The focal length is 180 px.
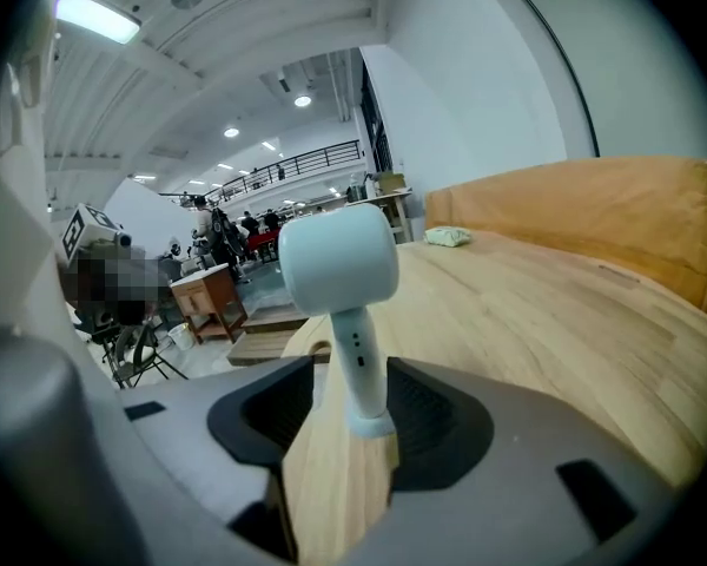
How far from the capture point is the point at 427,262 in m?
0.525

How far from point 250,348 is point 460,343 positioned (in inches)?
66.26

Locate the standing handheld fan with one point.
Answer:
[338,271]

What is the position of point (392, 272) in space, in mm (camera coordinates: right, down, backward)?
(19, -5, -86)

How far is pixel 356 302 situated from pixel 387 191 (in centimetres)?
181.2

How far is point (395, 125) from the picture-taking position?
5.701ft

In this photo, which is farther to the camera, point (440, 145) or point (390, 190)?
point (390, 190)

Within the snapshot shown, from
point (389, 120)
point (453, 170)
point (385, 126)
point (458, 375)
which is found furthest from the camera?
point (385, 126)

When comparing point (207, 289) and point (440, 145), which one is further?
point (207, 289)

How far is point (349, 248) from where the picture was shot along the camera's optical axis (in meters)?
0.081

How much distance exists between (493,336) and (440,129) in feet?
4.638

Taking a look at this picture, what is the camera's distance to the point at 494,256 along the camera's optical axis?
1.468 ft

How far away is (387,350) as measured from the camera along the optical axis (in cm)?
22.6

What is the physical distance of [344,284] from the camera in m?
0.084

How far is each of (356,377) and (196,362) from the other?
2.293 metres

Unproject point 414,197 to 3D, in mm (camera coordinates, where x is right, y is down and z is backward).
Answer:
(689, -954, -1822)

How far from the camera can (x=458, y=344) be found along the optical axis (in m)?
0.203

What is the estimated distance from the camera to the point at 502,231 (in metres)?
0.639
